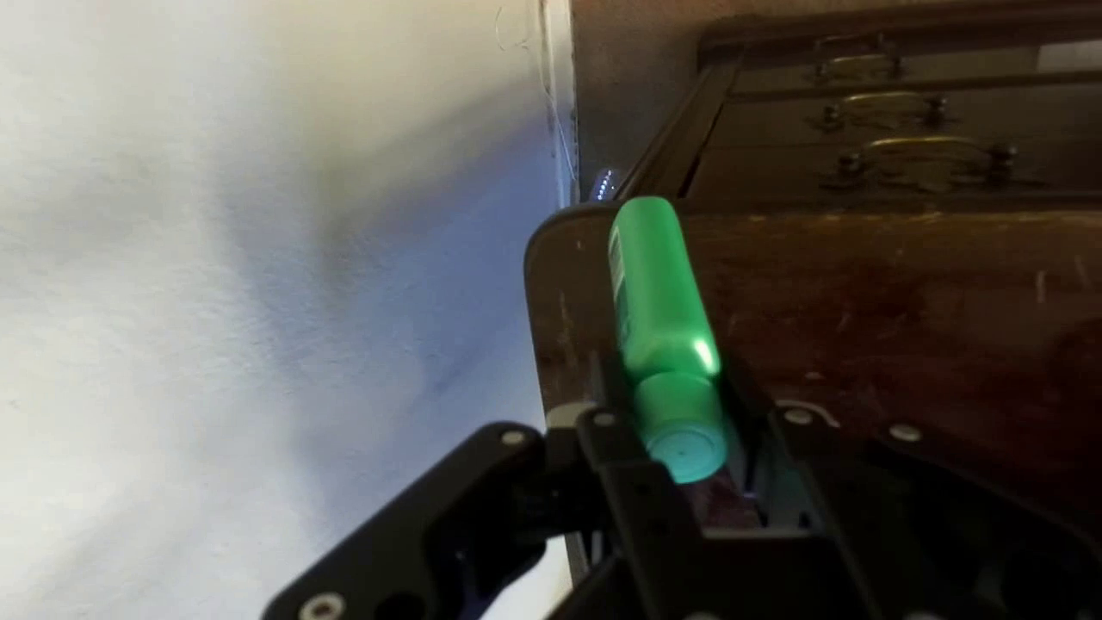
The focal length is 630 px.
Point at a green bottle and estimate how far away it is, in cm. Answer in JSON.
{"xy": [664, 330], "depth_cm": 15.8}
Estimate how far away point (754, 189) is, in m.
0.288
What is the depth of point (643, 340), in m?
0.159
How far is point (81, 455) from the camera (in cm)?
34.1
